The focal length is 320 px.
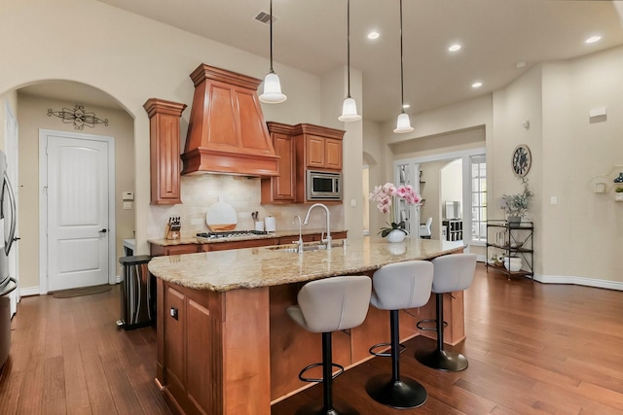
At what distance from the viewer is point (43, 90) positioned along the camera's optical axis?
172 inches

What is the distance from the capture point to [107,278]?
512 centimetres

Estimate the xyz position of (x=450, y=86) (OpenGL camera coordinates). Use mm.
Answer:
(2488, 2183, -5762)

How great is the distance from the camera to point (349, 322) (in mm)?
1664

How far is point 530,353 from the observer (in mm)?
2555

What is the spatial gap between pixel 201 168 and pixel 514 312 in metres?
3.78

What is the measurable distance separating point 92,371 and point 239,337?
1649 millimetres

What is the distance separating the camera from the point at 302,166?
4.65m

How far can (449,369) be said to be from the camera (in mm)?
2309

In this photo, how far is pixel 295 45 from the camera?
4.34 m

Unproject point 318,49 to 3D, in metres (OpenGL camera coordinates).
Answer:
(0.10, 2.20, -4.46)

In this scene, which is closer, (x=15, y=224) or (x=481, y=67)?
(x=15, y=224)

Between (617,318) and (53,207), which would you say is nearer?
(617,318)

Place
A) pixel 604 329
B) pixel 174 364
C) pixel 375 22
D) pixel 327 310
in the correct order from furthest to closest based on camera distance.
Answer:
pixel 375 22 → pixel 604 329 → pixel 174 364 → pixel 327 310

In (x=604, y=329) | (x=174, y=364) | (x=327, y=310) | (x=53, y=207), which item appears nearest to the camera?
(x=327, y=310)

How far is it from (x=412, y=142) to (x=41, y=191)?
717cm

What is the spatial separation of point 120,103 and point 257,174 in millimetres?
1705

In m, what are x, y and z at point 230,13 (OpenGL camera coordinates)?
(-0.92, 2.21, -3.64)

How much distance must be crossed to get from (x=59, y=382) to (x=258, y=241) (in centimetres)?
212

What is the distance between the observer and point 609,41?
50.3 inches

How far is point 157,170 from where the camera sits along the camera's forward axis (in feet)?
11.8

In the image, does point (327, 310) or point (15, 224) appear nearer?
point (327, 310)

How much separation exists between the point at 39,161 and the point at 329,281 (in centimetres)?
508
